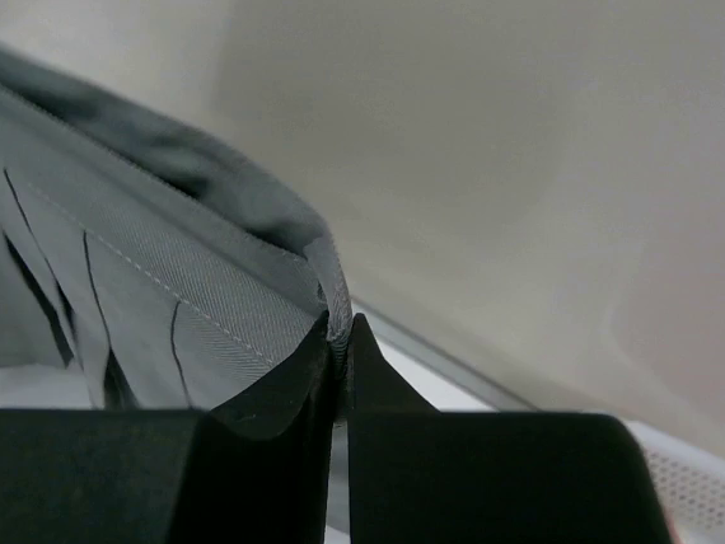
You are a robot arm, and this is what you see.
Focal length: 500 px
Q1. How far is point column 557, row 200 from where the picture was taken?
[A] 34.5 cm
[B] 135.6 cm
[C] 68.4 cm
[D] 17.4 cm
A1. A

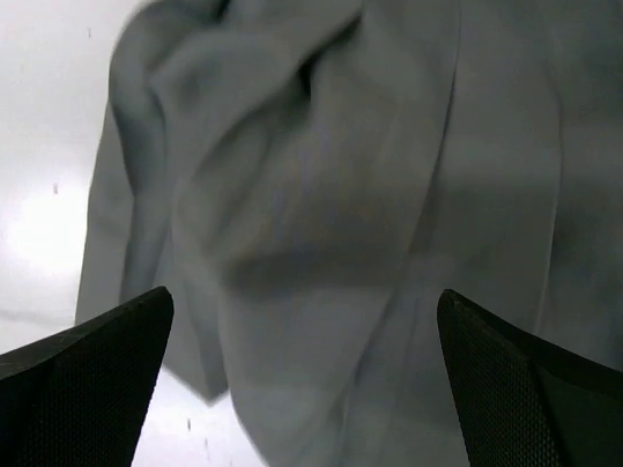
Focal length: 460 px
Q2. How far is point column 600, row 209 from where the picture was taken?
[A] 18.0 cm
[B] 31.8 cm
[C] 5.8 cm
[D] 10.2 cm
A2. A

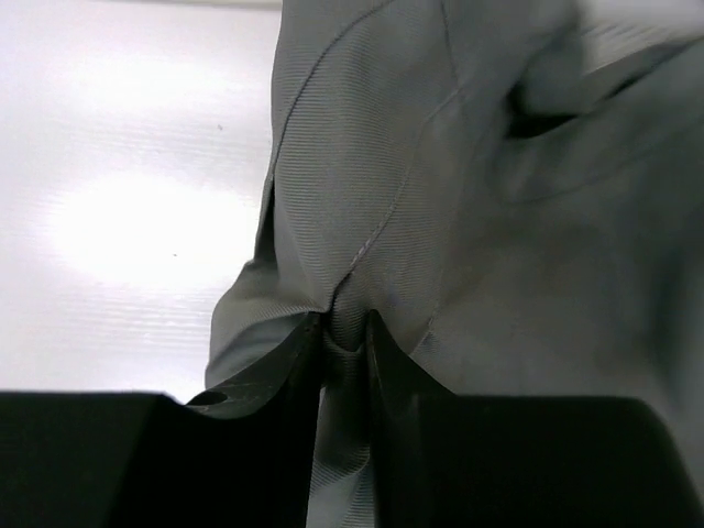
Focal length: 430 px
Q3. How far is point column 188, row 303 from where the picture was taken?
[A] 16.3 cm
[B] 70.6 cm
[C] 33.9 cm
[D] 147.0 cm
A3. C

